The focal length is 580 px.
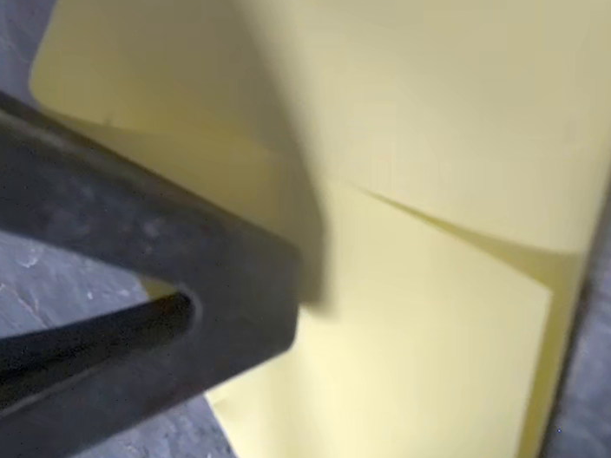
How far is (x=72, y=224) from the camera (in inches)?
2.70

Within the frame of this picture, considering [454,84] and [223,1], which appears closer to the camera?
[454,84]

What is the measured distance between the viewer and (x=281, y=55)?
82mm

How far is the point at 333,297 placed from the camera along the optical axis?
0.084 meters

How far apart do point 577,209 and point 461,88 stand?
1.8 centimetres

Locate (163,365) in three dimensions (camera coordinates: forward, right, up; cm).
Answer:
(7.7, -1.8, -1.7)

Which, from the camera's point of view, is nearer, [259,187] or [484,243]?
[484,243]

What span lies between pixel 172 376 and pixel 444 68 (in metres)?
0.050

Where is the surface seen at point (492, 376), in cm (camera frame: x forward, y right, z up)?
(7.0, 2.3, -1.7)

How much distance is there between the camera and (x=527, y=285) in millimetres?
65

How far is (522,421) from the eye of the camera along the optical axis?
6.9 cm

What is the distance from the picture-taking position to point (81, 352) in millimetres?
79

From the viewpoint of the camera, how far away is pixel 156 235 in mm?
73

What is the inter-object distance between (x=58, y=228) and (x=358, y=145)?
3.7 centimetres

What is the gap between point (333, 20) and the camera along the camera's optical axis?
0.075 metres
